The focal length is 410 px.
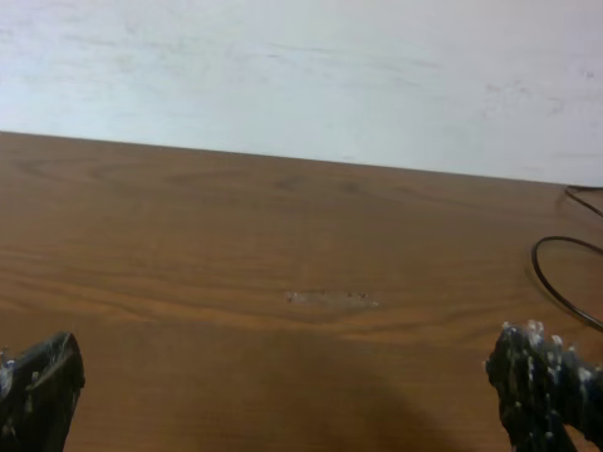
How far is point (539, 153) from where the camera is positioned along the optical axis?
62.1 centimetres

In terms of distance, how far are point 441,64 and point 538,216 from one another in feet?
0.777

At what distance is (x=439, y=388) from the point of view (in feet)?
0.970

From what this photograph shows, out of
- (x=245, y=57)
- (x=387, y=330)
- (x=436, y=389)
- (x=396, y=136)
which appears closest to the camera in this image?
(x=436, y=389)

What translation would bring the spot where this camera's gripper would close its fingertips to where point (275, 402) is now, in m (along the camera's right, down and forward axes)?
(-0.012, 0.083, 0.175)

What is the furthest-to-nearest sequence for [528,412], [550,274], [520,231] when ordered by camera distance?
[520,231] → [550,274] → [528,412]

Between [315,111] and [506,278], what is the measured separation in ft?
1.069

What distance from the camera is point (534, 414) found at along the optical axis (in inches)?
3.29

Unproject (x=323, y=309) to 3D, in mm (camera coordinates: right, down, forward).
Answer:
(18, 71, 349)

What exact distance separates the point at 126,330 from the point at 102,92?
399 mm

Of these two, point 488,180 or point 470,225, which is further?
point 488,180

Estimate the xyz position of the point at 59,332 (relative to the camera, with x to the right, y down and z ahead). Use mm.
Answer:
(-181, 79, 293)

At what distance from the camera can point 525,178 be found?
64.1cm

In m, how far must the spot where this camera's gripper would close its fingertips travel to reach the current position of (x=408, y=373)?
0.237

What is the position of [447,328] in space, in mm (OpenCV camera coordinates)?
(122, 86, 349)

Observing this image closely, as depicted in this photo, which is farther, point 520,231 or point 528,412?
point 520,231

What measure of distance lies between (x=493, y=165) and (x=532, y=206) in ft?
0.302

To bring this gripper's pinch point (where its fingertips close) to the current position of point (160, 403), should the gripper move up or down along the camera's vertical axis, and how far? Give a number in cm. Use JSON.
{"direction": "down", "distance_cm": 8.0}

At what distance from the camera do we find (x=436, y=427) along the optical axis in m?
0.269

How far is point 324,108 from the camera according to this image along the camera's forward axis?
22.73 inches

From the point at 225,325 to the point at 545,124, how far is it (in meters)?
0.543

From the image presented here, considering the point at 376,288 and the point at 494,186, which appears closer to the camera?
the point at 376,288

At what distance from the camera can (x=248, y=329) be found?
0.320m

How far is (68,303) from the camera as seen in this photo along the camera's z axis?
318 mm

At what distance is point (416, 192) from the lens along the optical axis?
0.563 metres

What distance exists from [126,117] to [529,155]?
59.7 centimetres

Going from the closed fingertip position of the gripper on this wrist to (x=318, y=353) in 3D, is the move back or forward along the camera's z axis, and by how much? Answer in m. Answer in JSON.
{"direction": "forward", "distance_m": 0.214}
